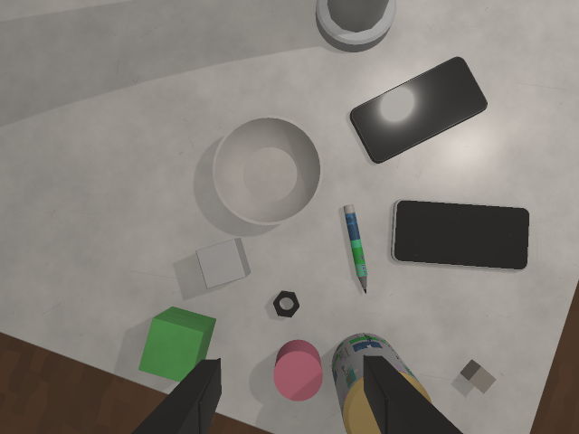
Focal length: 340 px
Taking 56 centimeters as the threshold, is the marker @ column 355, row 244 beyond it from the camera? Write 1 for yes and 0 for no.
0
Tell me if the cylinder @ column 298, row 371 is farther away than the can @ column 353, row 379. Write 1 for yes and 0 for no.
1
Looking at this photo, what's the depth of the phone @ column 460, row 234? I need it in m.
~0.382 meters.
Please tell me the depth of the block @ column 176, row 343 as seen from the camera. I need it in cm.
~34.2 centimeters.
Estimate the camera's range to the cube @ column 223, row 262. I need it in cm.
~35.5 centimeters.
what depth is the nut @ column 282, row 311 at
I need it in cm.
~38.1 centimeters.
